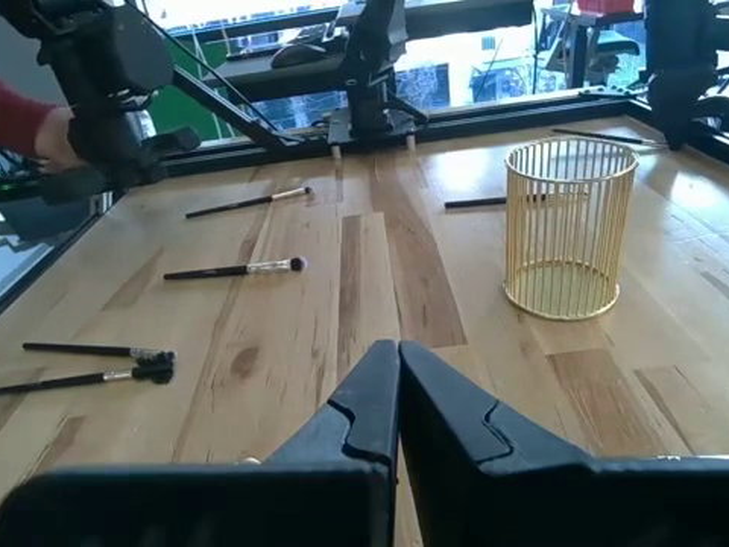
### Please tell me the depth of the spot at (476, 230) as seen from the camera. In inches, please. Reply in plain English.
Relative to the camera, the spot at (476, 230) sits at a depth of 18 inches.

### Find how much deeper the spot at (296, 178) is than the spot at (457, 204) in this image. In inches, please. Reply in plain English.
Measured from the camera, the spot at (296, 178) sits behind the spot at (457, 204) by 5 inches.

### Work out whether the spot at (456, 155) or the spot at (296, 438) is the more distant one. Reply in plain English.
Of the pair the spot at (456, 155) and the spot at (296, 438), the one farther out is the spot at (456, 155).

